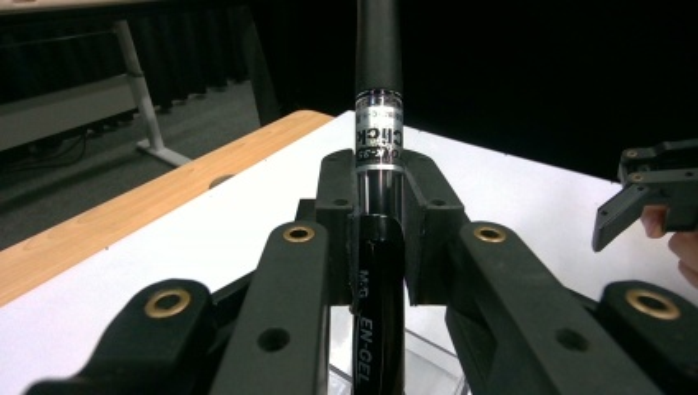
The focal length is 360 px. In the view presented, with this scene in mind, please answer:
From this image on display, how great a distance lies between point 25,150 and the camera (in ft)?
5.722

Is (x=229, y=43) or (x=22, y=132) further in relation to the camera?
(x=229, y=43)

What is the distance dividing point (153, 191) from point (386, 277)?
0.411m

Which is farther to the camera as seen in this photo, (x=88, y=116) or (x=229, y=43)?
(x=229, y=43)

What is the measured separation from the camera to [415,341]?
253 mm

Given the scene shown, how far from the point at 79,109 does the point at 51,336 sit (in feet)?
5.180

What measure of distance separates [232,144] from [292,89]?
81.2 cm

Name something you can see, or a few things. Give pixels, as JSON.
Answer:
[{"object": "silver band", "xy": [379, 148]}]

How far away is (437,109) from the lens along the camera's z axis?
0.817m

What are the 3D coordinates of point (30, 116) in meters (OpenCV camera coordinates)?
(-1.190, -0.307, 1.325)

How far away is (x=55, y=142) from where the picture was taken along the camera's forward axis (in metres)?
1.837

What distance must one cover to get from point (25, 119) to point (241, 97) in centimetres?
130.9

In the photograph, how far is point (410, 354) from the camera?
9.63 inches

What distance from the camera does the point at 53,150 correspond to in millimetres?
1831

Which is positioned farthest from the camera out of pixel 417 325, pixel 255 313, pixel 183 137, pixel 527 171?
pixel 183 137

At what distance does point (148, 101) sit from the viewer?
163.2cm

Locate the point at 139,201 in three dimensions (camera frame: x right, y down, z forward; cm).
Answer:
(-23.9, 0.4, 40.5)

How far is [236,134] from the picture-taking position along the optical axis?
2002mm
